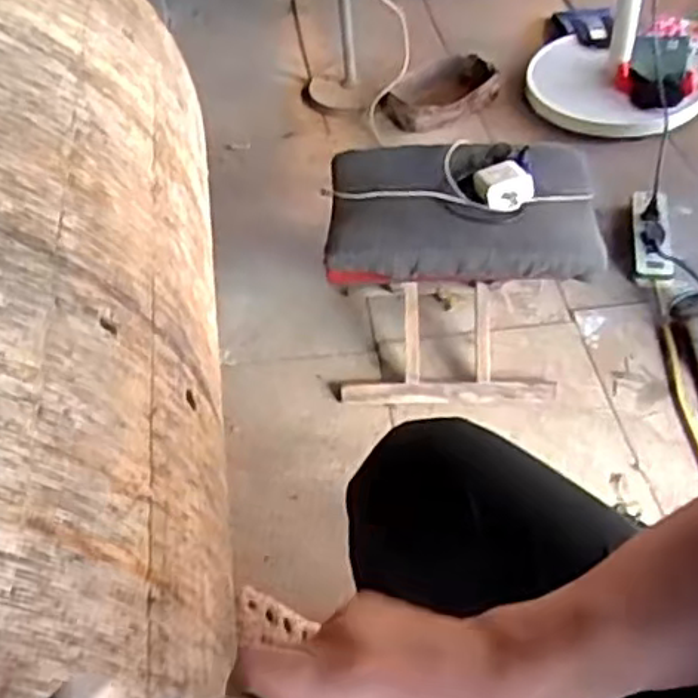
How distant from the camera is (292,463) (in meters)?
1.196

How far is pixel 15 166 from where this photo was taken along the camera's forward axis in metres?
0.549

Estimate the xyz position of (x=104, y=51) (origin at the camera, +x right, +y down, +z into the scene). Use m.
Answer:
(-0.217, -0.261, 0.734)

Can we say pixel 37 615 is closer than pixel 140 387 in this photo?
Yes

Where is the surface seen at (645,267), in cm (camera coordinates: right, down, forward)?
(44.7, -12.2, 132.3)

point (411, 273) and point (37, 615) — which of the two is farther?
point (411, 273)

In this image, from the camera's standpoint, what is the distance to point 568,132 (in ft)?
5.113

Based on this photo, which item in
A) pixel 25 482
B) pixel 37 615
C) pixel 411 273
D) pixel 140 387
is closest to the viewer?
pixel 37 615

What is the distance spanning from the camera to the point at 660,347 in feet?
4.043

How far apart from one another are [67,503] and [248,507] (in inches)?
30.05

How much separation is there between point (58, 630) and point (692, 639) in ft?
0.952

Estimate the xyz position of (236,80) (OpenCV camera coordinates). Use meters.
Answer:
(-0.241, -0.560, 1.766)

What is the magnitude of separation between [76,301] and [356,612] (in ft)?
0.868

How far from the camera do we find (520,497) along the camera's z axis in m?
0.585

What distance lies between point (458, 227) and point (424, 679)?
28.86 inches

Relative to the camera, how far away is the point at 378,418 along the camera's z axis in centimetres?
118.0

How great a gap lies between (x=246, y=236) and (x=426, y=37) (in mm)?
570

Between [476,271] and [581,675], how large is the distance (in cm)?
66.6

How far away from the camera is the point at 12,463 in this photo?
40.9 cm

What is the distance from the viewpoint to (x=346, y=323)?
4.302 ft

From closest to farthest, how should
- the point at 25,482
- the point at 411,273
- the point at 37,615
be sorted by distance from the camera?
the point at 37,615
the point at 25,482
the point at 411,273

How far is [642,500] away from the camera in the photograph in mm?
1073
